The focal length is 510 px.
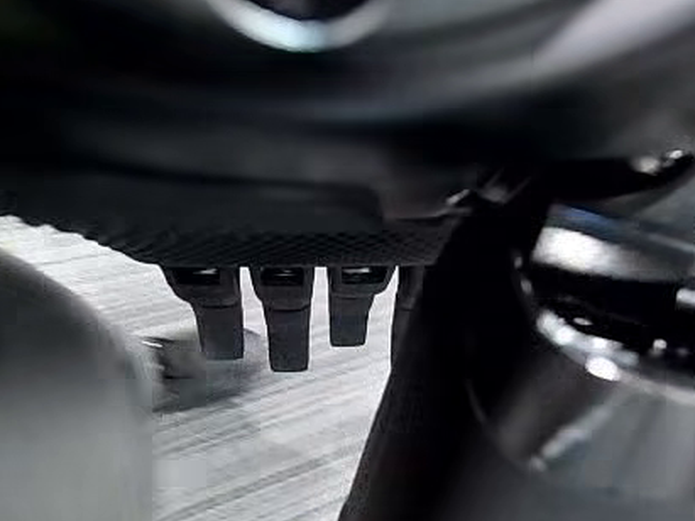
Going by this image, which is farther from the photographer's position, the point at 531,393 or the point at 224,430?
the point at 224,430

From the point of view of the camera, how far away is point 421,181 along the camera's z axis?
0.060 metres

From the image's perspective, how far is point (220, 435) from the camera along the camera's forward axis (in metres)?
0.587

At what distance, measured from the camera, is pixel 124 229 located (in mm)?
72

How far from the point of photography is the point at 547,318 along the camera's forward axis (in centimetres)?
6.1

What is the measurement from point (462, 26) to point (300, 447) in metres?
0.602

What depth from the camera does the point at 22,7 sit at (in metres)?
0.048

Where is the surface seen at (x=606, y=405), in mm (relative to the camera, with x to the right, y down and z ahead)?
(30, 17, 58)

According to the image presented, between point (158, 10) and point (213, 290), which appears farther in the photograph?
point (213, 290)

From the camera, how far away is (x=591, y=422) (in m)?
0.059

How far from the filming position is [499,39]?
49 millimetres

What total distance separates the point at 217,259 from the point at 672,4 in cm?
6.8

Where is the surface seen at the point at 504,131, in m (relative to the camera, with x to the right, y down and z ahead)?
(0.016, -0.013, 0.055)

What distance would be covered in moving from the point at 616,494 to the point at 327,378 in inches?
22.39

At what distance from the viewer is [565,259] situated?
6.5 cm

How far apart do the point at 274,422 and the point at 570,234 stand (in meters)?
0.582

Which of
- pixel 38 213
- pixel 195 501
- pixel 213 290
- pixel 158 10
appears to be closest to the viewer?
pixel 158 10

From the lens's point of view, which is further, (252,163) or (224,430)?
(224,430)

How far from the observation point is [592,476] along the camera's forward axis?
6.1 cm

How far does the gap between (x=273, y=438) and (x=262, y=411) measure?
35 millimetres

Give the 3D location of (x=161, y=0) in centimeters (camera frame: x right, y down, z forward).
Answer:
(-1.7, -2.3, 4.9)

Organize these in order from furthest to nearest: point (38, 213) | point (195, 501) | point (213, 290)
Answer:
point (195, 501) → point (213, 290) → point (38, 213)

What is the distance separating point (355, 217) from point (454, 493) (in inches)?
1.59
